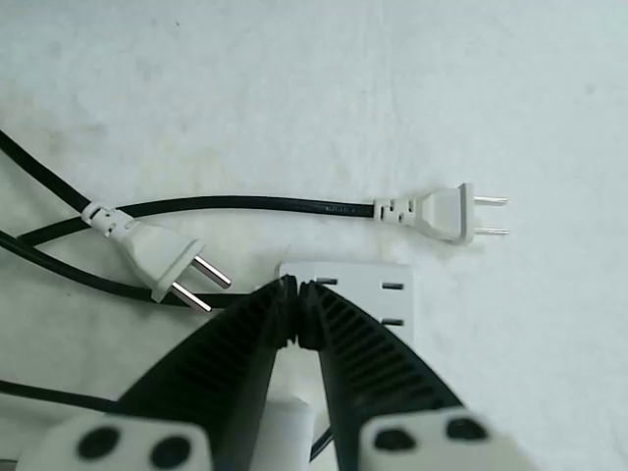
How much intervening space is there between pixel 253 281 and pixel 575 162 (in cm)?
15.5

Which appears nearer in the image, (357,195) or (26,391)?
(26,391)

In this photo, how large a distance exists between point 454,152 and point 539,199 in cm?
4.2

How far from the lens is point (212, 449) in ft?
0.238

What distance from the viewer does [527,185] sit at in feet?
0.645

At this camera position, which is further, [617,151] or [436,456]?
[617,151]

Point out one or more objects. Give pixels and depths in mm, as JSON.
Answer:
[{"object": "flat-pin plug", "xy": [440, 212], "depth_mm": 175}, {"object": "round-pin plug", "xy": [150, 252], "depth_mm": 148}]

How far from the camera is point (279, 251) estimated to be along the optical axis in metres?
0.171

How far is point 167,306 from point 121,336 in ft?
0.058

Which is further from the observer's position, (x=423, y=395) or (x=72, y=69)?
(x=72, y=69)

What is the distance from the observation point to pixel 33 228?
160 mm

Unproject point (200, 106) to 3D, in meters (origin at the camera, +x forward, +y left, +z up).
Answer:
(0.184, 0.044, 0.051)

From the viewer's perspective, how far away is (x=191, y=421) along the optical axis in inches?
3.11

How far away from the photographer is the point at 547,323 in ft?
0.590

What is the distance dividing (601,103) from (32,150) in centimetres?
25.1

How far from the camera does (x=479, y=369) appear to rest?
171 millimetres

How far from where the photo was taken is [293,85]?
19.3cm

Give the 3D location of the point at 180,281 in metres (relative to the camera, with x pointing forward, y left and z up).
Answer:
(0.159, 0.046, -0.018)
